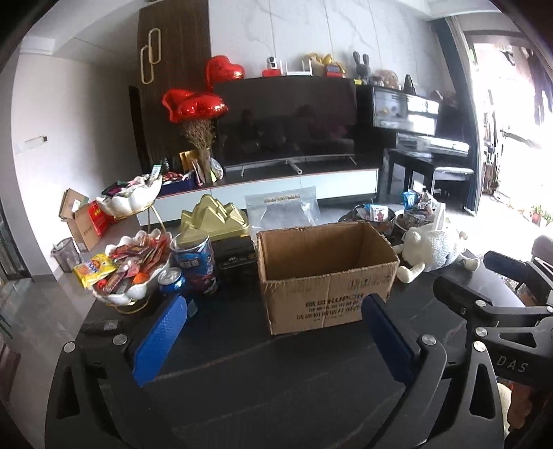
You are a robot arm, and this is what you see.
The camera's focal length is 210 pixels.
distance from the surface at 271,150 to the surface at 294,120 is roughly 0.32 m
As for the surface at 213,249 and the surface at 140,130, the farther away is the surface at 140,130.
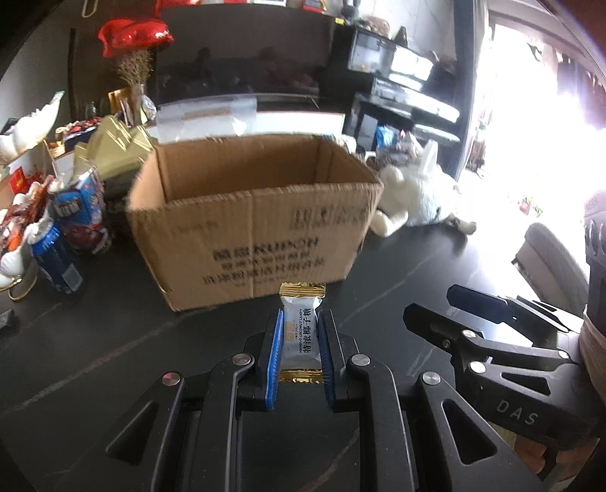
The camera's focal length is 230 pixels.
distance from the surface at 427,148 to the surface at 106,216 is roughly 0.62 m
As for the surface at 401,283 and the surface at 320,291, the farther away is the surface at 401,283.
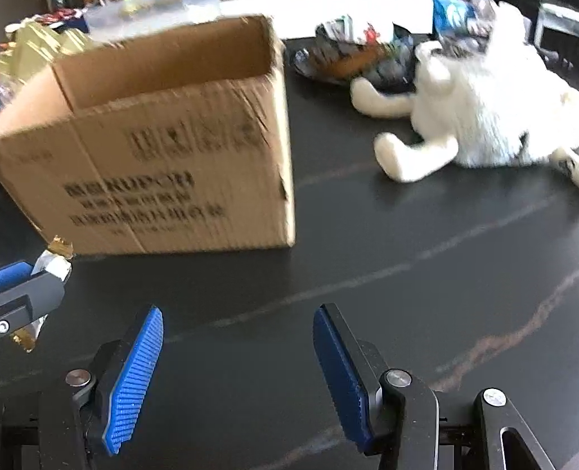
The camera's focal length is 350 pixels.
distance from the surface at 4,8 to the surface at 376,267 is roughly 3.63 m
As for the surface at 483,179 and the surface at 291,130, the farther away is the surface at 291,130.
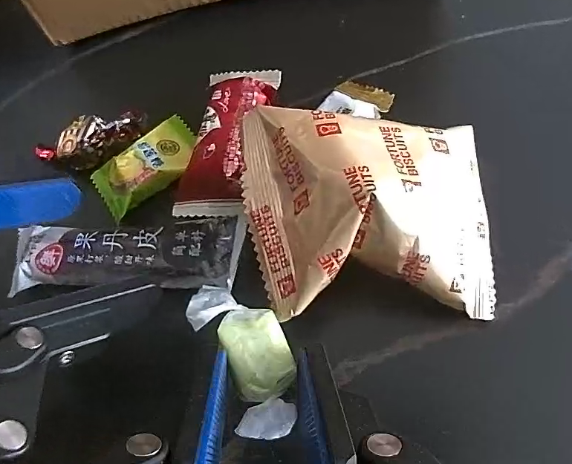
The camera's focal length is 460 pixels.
distance from the surface at 415,169 to the surface at 61,448 is roughly 0.16 m
As for the surface at 415,169 and the surface at 41,339, the farther away is the surface at 415,169.
